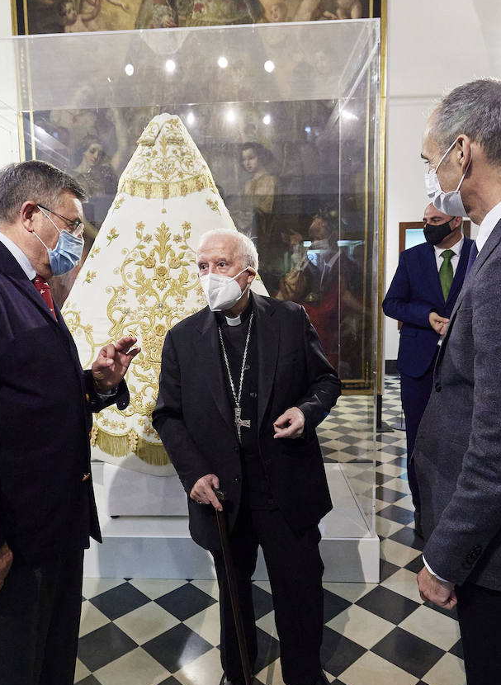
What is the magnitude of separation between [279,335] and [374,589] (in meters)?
1.82

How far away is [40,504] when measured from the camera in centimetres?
146

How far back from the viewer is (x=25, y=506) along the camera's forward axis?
1.43m

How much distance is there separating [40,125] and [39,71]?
0.31 metres

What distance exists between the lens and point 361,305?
151 inches

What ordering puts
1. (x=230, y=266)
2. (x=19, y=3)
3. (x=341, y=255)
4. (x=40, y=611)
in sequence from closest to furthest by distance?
1. (x=40, y=611)
2. (x=230, y=266)
3. (x=341, y=255)
4. (x=19, y=3)

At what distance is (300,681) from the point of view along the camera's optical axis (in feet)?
6.74

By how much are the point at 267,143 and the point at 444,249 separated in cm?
131

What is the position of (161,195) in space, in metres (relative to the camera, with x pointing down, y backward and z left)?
(-0.79, -3.10, 0.49)

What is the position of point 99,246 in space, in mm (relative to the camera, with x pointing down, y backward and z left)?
(-524, -3123, 845)

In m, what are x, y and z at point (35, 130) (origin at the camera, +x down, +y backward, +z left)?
(-1.31, -3.57, 1.35)

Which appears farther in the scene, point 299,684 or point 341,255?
point 341,255

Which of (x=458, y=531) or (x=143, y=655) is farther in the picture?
(x=143, y=655)

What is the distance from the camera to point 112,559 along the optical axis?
3.14 meters

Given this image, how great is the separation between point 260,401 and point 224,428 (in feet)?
0.53

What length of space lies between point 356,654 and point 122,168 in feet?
9.39

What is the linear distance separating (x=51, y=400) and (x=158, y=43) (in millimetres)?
2744

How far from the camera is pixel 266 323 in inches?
82.7

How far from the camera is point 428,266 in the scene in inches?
142

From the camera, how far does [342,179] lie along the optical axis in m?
3.73

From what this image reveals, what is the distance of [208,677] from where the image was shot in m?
2.30

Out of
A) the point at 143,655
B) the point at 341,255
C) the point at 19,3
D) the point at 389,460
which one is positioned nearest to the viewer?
the point at 143,655
